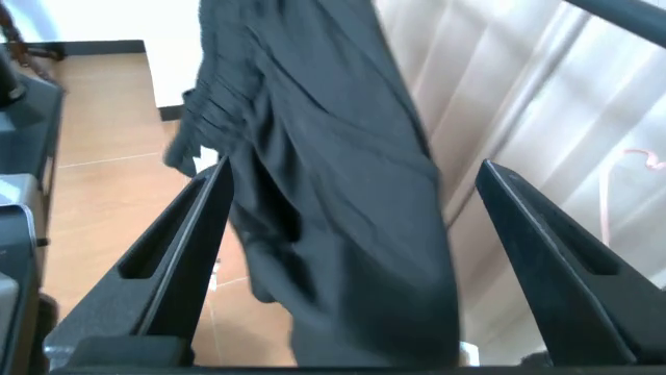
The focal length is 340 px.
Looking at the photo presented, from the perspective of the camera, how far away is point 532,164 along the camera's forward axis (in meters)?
0.848

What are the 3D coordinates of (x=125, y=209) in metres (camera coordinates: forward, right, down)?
(1.363, -0.846, 0.085)

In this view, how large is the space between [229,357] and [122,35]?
1.936m

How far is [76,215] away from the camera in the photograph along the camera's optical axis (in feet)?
4.293

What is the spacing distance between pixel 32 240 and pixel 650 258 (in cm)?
100.1

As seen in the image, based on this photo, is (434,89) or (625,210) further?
(434,89)

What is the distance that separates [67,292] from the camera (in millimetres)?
1114

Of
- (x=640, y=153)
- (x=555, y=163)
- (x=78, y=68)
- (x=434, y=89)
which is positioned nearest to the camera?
(x=640, y=153)

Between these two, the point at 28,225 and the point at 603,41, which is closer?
the point at 28,225

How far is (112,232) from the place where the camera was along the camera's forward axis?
50.65 inches

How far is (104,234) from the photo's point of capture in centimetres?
127.3

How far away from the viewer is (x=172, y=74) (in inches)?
66.27

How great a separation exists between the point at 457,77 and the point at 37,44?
229.0 cm

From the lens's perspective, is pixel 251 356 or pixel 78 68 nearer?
pixel 251 356

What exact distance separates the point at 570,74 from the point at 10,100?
3.303 ft

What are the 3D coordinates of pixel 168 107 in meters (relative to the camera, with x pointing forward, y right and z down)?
(1.784, -0.876, -0.438)

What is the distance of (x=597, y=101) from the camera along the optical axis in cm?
68.1

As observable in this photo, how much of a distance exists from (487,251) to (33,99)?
3.828ft

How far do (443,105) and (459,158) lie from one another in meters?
0.180

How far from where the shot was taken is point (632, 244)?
2.236 ft

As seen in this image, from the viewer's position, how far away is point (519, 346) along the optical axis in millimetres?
1007

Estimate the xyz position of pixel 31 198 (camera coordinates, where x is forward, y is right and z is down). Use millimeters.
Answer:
(388, -354, 11)

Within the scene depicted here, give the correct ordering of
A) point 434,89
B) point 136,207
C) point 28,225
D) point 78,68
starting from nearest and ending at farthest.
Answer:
point 28,225, point 434,89, point 136,207, point 78,68
